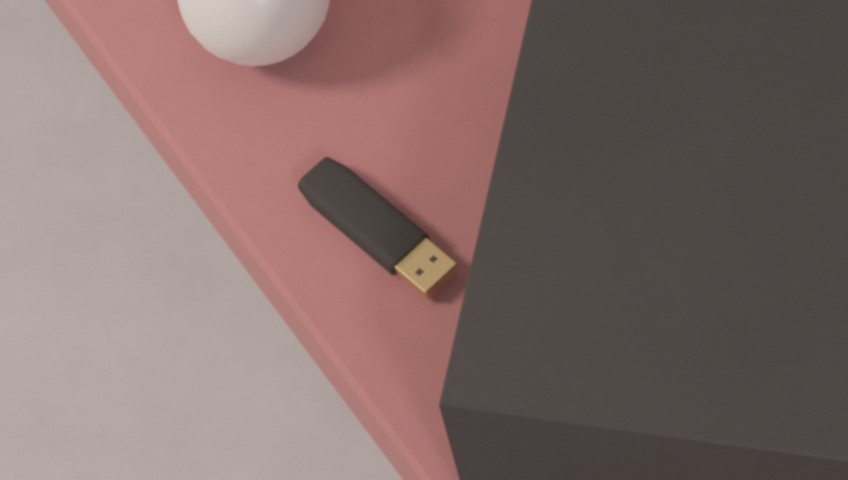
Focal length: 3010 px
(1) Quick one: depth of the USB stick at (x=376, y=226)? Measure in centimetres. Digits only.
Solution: 81.4
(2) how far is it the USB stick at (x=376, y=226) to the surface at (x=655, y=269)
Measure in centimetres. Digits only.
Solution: 10.4
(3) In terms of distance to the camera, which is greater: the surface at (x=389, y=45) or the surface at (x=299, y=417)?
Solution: surface at (x=299, y=417)
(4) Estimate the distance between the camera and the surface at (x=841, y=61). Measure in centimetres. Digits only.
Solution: 76.0
